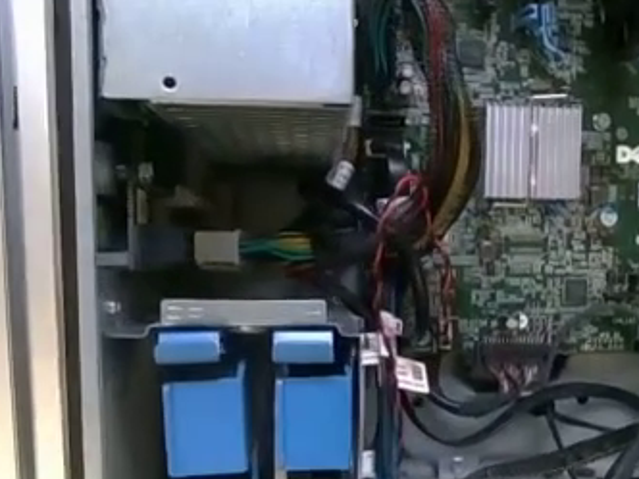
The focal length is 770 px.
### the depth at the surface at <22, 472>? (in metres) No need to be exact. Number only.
0.35

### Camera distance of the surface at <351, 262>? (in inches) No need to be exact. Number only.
11

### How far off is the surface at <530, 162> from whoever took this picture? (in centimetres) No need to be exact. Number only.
34

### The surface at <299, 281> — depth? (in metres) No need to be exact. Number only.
0.29

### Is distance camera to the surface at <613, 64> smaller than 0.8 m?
yes

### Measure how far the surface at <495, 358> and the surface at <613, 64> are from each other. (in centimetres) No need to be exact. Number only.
14

